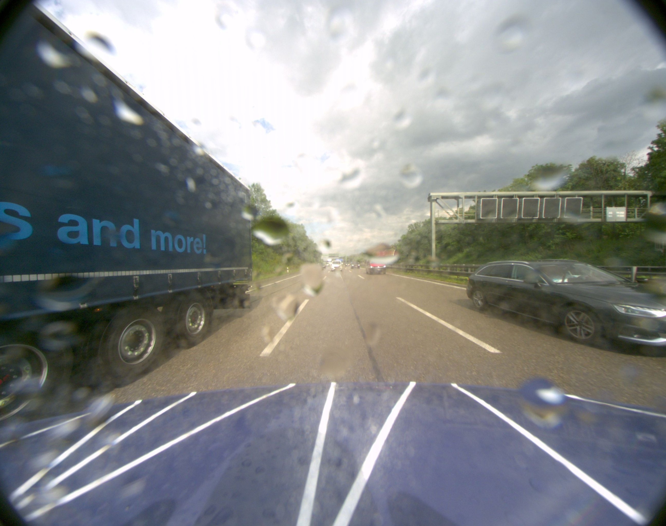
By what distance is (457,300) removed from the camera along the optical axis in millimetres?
8083

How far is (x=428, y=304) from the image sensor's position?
8655 mm

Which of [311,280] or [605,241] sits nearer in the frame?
[311,280]

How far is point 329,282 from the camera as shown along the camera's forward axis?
19.9 metres

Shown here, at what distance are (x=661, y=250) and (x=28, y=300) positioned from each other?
40.5 metres

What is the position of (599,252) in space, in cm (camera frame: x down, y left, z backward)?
(-173, -3594, -3175)

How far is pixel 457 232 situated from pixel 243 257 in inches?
2837

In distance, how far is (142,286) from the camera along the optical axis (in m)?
3.23

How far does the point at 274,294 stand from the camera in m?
12.9

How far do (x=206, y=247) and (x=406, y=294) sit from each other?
354 inches

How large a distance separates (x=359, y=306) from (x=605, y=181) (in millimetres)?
54113

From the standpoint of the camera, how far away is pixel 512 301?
18.5ft

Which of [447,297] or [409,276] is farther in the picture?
[409,276]

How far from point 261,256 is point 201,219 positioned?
37.5 meters

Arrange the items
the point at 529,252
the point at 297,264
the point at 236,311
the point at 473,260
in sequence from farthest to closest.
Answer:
the point at 297,264 → the point at 473,260 → the point at 529,252 → the point at 236,311

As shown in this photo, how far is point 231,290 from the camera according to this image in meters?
7.20

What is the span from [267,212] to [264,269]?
1993cm

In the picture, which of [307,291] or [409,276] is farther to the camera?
[409,276]

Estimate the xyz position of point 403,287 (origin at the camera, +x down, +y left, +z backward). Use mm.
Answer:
(1319, -4227, -14208)

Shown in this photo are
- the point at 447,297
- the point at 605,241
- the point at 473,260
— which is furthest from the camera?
the point at 473,260

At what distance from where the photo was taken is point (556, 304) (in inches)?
185

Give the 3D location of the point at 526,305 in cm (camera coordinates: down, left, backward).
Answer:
(86, -418, -510)

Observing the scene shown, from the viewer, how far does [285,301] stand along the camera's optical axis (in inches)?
407
